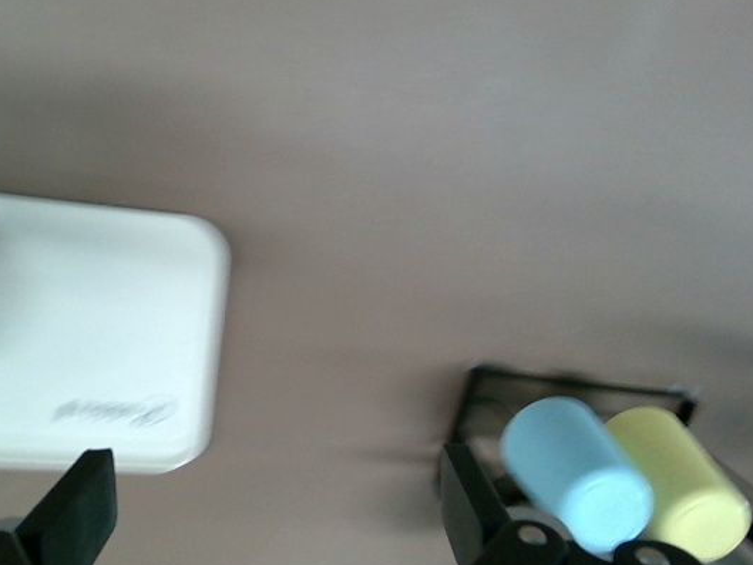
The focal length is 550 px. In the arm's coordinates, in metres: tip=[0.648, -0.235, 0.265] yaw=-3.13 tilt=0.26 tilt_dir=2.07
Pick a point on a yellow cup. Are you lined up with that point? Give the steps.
Yellow cup: at (702, 515)
Where the gripper would land: (257, 218)
Offset right in the image: about 0.274 m
Offset up in the image: about -0.170 m
Image right, in the arm's axes = (cos(yaw), sin(yaw)) = (cos(-3.13), sin(-3.13)) = (-1.000, -0.012)
Image up, in the arm's axes = (-sin(yaw), cos(yaw)) = (0.012, -1.000)
Move = offset right * image right + offset up * image up = 0.274 * (-1.000, -0.012) + (-0.170) * (0.012, -1.000) = (-0.276, 0.167) m
Target = tip + move = (0.648, -0.235) + (-0.276, 0.167) = (0.372, -0.068) m
Distance to move = sqrt((-0.276)^2 + 0.167^2) = 0.323 m
Lined up (within 0.02 m)? 0.323 >= 0.02, so no
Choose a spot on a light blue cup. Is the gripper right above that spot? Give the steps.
Light blue cup: at (562, 458)
Where the gripper would land: (257, 218)
Offset right in the image: about 0.186 m
Offset up in the image: about -0.134 m
Image right, in the arm's axes = (cos(yaw), sin(yaw)) = (cos(-3.13), sin(-3.13)) = (-1.000, -0.012)
Image up, in the arm's axes = (-sin(yaw), cos(yaw)) = (0.012, -1.000)
Move = offset right * image right + offset up * image up = 0.186 * (-1.000, -0.012) + (-0.134) * (0.012, -1.000) = (-0.188, 0.132) m
Target = tip + move = (0.648, -0.235) + (-0.188, 0.132) = (0.460, -0.103) m
Distance to move = sqrt((-0.188)^2 + 0.132^2) = 0.230 m
Lined up (within 0.02 m)? 0.230 >= 0.02, so no
